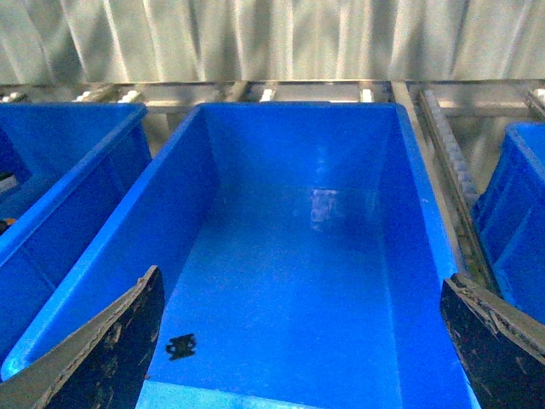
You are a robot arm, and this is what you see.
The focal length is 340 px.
**Distance from the surface at (492, 308) to the surface at (530, 164)?**
43.8 centimetres

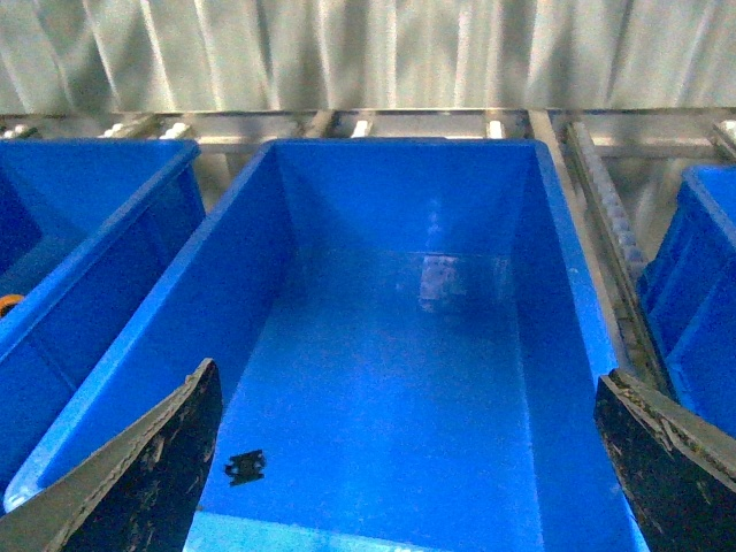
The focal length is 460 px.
**Distance from the surface at (627, 293) to the surface at (428, 472)?**
33.9 centimetres

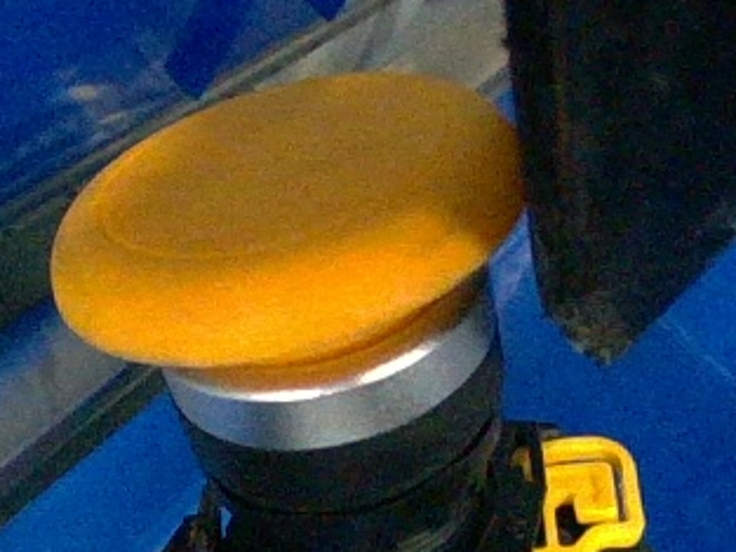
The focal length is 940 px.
**Distance from the surface at (356, 475) to the surface at (313, 278)?**
1.8 centimetres

